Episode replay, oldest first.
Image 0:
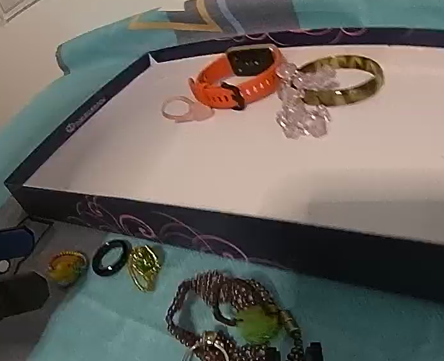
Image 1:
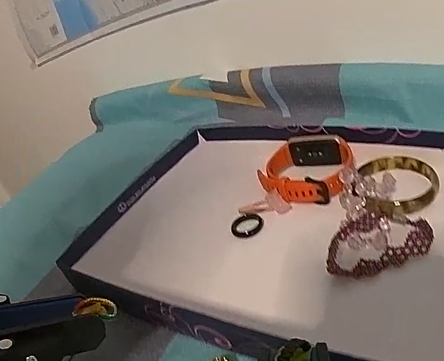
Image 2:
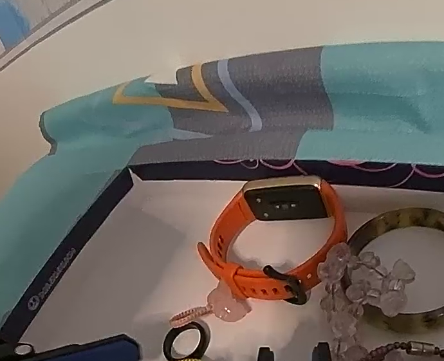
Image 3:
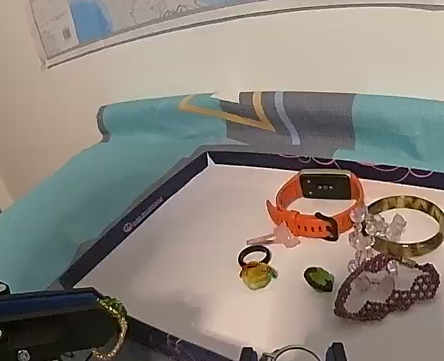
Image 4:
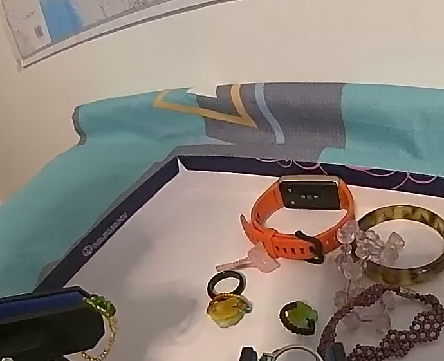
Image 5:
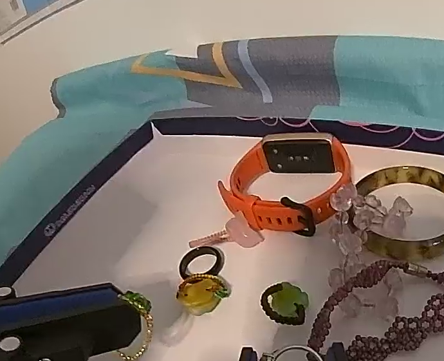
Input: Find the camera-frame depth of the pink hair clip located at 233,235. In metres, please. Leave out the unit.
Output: 0.199
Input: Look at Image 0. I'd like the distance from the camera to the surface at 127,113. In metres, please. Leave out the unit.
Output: 0.331
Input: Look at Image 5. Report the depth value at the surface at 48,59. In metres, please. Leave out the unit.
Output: 0.571
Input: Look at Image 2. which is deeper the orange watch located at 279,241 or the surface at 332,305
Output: orange watch located at 279,241
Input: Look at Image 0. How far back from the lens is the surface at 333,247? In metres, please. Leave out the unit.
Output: 0.126
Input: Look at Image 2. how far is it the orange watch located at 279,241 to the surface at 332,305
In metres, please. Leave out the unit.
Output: 0.056
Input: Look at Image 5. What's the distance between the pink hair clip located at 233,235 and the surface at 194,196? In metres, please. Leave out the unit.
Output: 0.054
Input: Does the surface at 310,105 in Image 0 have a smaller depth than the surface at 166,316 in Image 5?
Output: No
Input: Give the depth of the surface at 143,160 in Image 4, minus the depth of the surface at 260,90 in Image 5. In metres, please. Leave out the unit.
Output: 0.080
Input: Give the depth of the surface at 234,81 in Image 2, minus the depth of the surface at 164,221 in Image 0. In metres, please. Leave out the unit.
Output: 0.144
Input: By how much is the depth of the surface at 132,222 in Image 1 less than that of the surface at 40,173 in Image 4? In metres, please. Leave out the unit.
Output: 0.214
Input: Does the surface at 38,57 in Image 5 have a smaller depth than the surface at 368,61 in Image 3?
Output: No
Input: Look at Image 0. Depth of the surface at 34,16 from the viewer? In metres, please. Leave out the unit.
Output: 0.632
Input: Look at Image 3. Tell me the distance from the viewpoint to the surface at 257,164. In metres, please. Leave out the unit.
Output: 0.348
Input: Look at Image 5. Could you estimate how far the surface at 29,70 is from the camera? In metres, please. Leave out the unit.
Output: 0.626
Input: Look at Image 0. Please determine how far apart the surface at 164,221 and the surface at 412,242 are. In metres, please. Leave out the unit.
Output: 0.106
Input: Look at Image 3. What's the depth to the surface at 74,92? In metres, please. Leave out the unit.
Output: 0.721
